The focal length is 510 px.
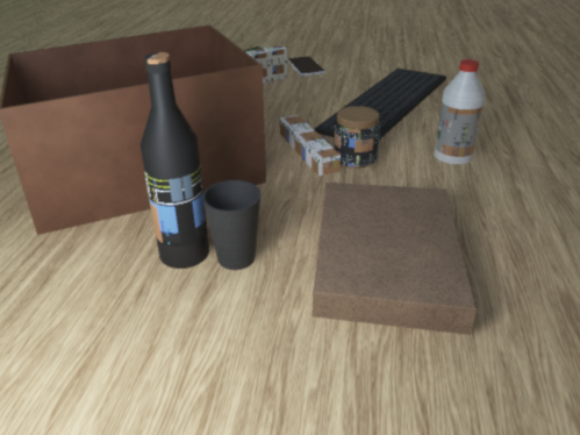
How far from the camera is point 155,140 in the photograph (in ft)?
2.04

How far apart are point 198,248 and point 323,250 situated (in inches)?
6.97

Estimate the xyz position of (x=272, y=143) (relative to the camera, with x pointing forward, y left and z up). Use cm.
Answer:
(105.5, 3.7, 15.4)

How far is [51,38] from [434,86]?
139.3cm

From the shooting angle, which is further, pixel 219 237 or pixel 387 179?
pixel 387 179

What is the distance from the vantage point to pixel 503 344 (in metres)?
0.63

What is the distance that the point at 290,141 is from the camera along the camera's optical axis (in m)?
1.04

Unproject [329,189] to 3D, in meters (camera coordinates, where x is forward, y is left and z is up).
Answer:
(0.828, -0.062, 0.047)

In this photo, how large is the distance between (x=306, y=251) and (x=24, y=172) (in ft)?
1.44

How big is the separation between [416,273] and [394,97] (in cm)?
65.0

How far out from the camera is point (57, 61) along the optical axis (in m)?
0.93

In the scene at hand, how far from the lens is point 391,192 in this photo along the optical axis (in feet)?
2.69

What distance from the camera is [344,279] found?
2.147 feet

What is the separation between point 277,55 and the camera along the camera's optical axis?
132.5 cm

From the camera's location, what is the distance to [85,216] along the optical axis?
2.669 ft

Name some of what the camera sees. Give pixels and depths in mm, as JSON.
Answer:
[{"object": "box", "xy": [392, 259], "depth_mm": 686}, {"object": "keyboard", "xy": [391, 98], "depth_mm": 1200}, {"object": "phone", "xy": [306, 66], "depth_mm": 1425}]
